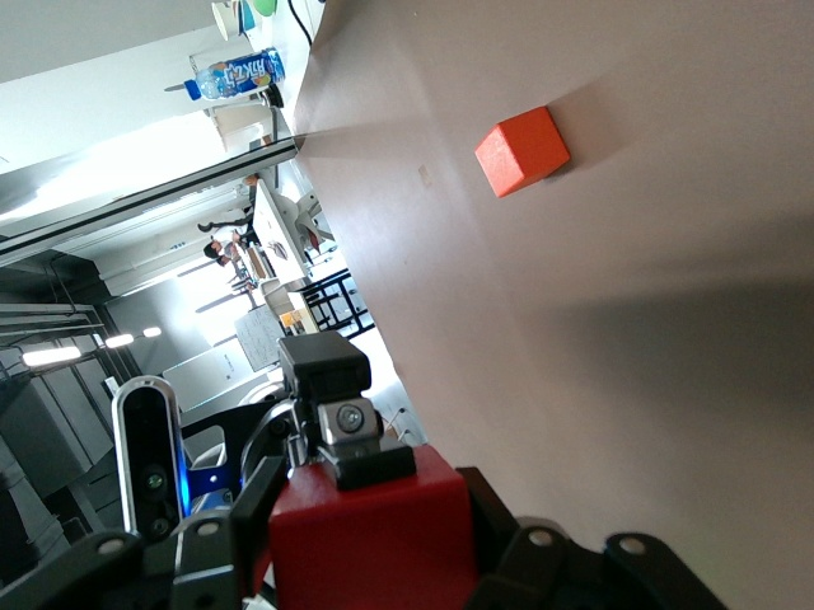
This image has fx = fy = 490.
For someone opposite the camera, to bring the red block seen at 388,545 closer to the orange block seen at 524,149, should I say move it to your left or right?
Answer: Left
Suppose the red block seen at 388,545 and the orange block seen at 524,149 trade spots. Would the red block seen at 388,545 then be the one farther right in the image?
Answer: Yes
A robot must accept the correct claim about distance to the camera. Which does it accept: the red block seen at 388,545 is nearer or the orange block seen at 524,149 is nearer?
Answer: The red block is nearer
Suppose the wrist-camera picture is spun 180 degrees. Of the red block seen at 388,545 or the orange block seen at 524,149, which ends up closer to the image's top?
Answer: The red block
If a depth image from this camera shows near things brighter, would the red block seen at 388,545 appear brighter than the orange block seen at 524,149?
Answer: Yes
